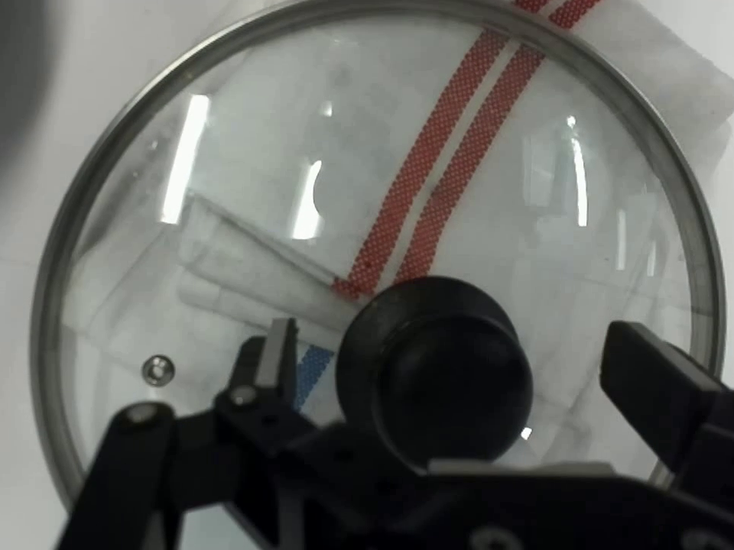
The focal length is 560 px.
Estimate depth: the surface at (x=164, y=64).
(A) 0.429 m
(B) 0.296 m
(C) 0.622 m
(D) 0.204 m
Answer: D
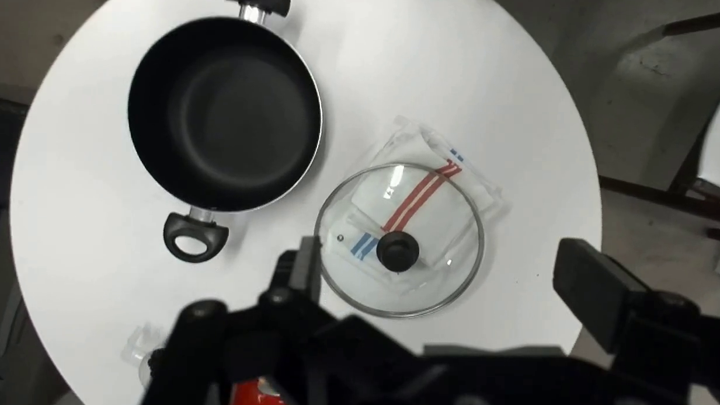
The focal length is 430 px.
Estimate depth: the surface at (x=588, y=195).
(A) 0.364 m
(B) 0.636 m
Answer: B
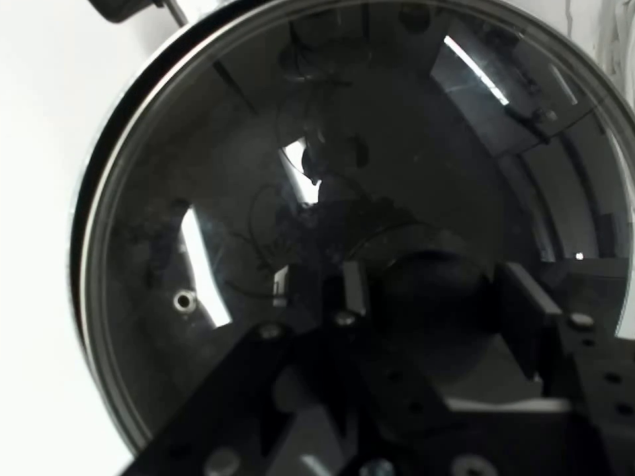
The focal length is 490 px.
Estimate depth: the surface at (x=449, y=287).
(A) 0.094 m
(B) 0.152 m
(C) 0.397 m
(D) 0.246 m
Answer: B
